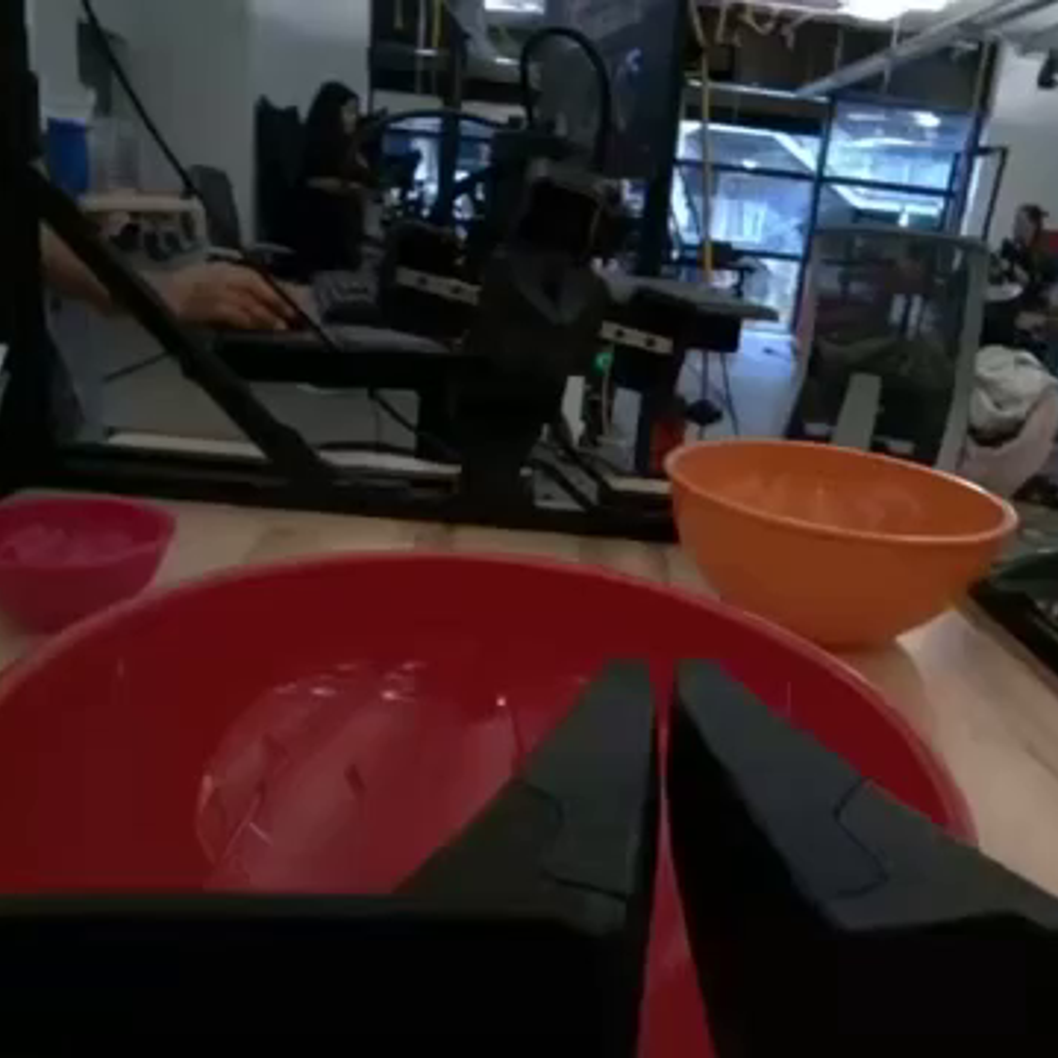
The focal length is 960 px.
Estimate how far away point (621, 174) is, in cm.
121.0
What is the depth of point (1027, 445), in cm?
229.1
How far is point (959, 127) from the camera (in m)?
5.012
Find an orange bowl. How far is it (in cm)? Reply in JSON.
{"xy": [839, 539], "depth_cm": 51.8}
